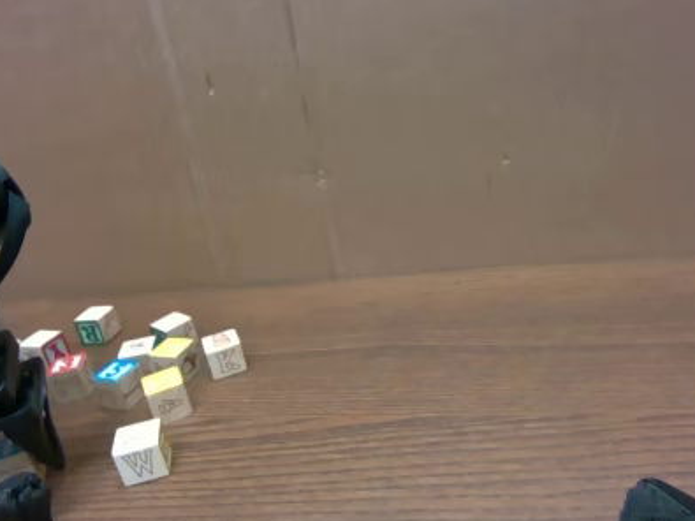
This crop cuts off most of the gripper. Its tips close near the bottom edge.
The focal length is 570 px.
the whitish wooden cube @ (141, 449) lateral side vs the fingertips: Left.
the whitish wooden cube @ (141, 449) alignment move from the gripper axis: Left 0.141 m, down 0.179 m.
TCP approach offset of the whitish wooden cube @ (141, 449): 0.230 m.
